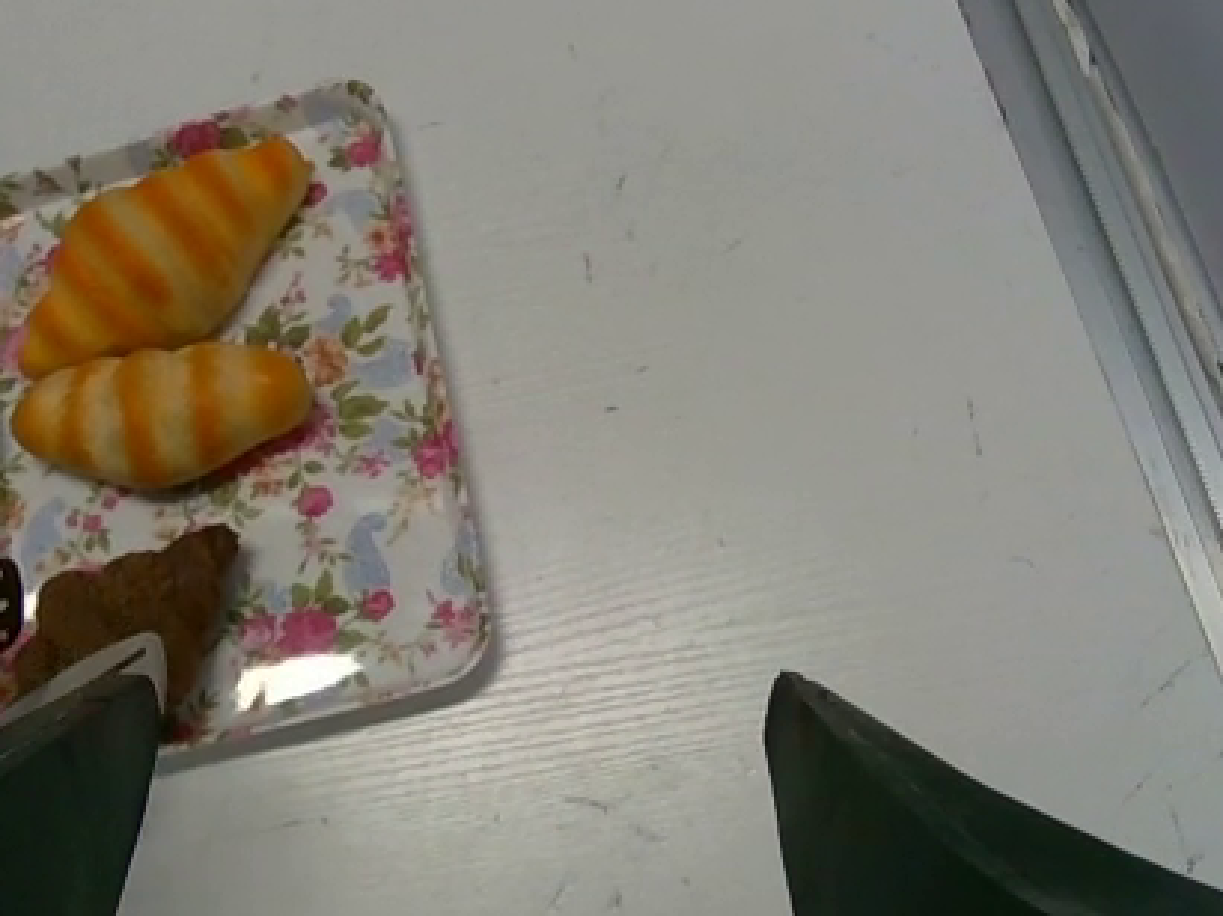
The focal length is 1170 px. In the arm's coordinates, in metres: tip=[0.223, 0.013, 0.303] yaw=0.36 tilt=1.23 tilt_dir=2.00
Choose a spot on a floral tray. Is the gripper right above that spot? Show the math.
Floral tray: pixel (418, 590)
Spot straight below the gripper: (631, 887)
Offset right in the picture: about -0.083 m
Offset up in the picture: about 0.116 m
Picture right, in the arm's axes = (cos(yaw), sin(yaw)) = (cos(0.36), sin(0.36)) = (0.936, 0.352)
Picture up, in the arm's axes = (-sin(yaw), cos(yaw)) = (-0.352, 0.936)
Move = offset right * picture right + offset up * picture up = -0.083 * (0.936, 0.352) + 0.116 * (-0.352, 0.936) = (-0.119, 0.079) m
Target = tip + move = (0.223, 0.013) + (-0.119, 0.079) = (0.104, 0.092) m
Distance to move = sqrt((-0.119)^2 + 0.079^2) = 0.143 m
Lined up (within 0.02 m)? 0.143 >= 0.02, so no
